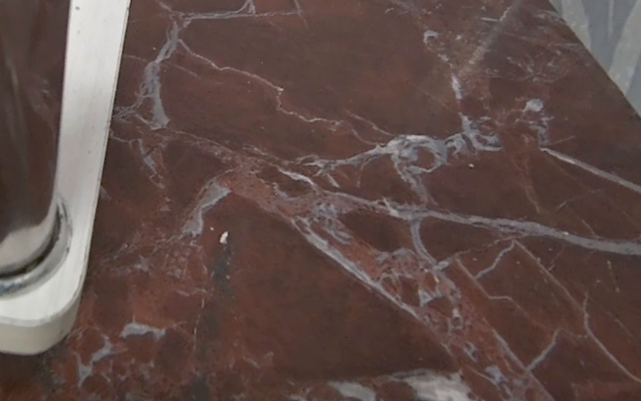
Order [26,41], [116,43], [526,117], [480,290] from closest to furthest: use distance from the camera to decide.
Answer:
[26,41] → [116,43] → [480,290] → [526,117]

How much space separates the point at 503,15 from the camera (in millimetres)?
400

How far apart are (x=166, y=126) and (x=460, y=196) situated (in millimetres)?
134

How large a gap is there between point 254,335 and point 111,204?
6.8cm

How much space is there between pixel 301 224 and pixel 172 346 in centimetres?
7.5

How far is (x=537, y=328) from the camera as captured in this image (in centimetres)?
25.3

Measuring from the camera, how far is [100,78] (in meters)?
0.14

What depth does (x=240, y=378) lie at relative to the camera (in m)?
0.19

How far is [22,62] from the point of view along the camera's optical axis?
6.9cm

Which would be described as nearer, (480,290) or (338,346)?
(338,346)

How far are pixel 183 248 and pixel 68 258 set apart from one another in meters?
0.09

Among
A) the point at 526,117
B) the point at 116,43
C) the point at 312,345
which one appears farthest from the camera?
the point at 526,117

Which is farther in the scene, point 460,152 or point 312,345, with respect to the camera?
point 460,152

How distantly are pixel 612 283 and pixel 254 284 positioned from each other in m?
0.16

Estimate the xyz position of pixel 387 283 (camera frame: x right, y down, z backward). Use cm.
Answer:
(2.1, 2.9, -23.5)

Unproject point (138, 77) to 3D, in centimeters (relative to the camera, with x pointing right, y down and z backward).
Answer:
(-8.4, -5.3, -24.2)

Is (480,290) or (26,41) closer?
(26,41)

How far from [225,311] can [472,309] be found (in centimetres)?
9.8

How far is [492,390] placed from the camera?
0.23 m

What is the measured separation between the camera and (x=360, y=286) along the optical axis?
229 mm

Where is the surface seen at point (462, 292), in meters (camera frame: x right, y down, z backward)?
(0.049, 0.031, -0.248)

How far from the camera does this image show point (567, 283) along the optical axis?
10.80 inches

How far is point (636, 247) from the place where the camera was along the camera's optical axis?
1.003 feet
